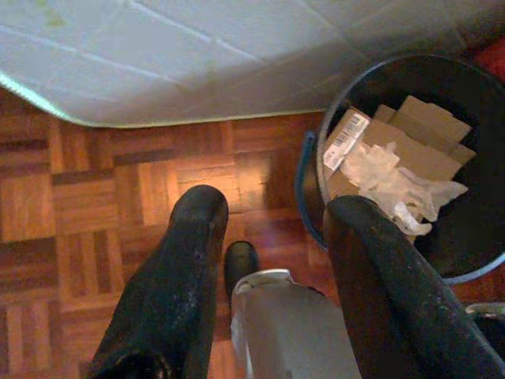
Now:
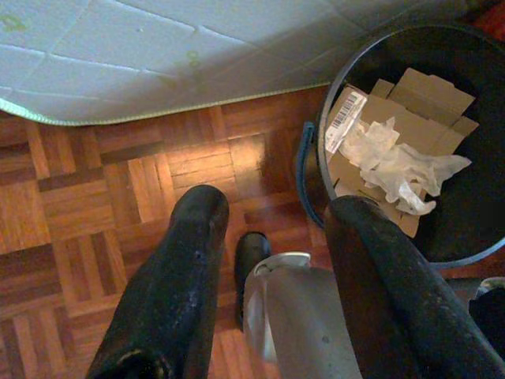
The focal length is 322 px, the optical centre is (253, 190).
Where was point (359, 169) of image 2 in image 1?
[358, 188]
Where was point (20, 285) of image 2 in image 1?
[19, 275]
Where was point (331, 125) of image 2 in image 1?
[333, 144]
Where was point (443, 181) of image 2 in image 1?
[440, 207]
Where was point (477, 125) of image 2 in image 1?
[474, 154]
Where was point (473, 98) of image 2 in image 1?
[471, 128]
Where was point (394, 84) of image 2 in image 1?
[395, 110]
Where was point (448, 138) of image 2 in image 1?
[446, 165]
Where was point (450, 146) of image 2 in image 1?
[447, 172]
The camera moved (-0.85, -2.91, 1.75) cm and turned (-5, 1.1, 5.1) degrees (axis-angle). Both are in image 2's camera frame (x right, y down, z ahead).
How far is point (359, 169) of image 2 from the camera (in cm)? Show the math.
Same point in image 1: (358, 188)
Lens distortion: small
Without the rotation = (358, 188) rotated by (5, -1.1, -5.1) degrees = (350, 151)
Parallax in y = 151 − 169 = -18 px
Pixels from centre = 151 − 190 = -39 px
Depth = (focal length × move down − pixels from centre × move ahead) / parallax = (322 × (-2.91) − (-39) × 1.75) / (-18) = (-937.02 − (-68.25)) / (-18) = -868.77 / (-18) = 48.3 cm
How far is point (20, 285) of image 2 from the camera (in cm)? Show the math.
Same point in image 1: (19, 275)
Lens distortion: small
Without the rotation = (19, 275) rotated by (5, -1.1, -5.1) degrees = (22, 267)
Parallax in y = 267 − 285 = -18 px
Pixels from centre = 267 − 190 = 77 px
Depth = (focal length × move down − pixels from centre × move ahead) / parallax = (322 × (-2.91) − 77 × 1.75) / (-18) = (-937.02 − 134.75) / (-18) = -1071.77 / (-18) = 59.5 cm
